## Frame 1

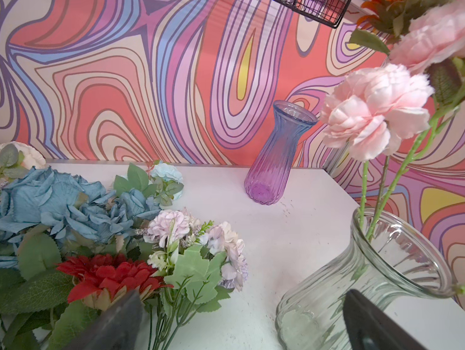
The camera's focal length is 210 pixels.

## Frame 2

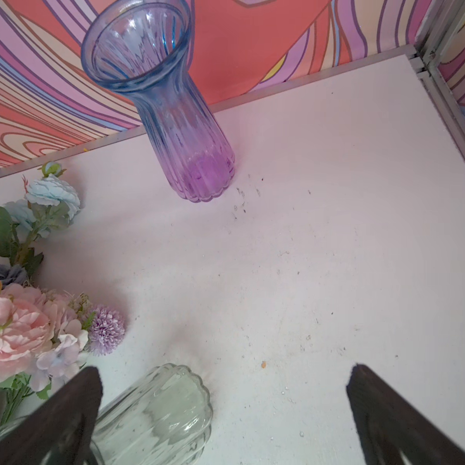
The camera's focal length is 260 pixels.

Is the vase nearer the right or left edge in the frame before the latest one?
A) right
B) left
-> A
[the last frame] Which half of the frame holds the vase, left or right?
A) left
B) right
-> A
